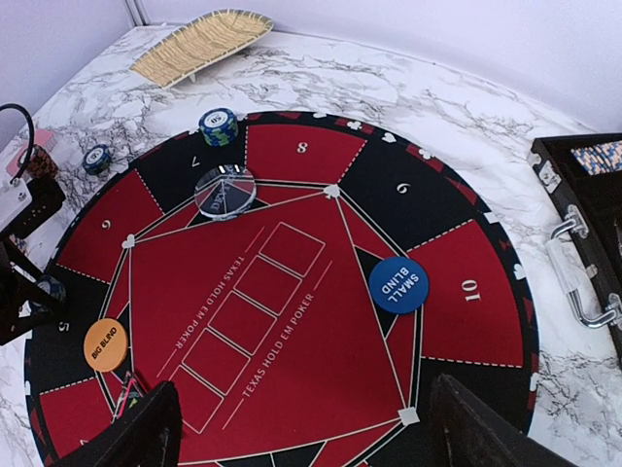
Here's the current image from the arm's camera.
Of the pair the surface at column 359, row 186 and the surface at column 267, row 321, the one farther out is the surface at column 359, row 186.
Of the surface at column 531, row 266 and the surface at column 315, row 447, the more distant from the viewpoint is the surface at column 531, row 266.
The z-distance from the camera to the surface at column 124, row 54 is 526 mm.
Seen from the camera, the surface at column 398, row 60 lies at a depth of 421 mm.
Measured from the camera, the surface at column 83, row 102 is 456 mm away.
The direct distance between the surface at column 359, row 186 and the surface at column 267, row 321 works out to 149 mm.
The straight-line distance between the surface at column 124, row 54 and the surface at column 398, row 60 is 502 mm.
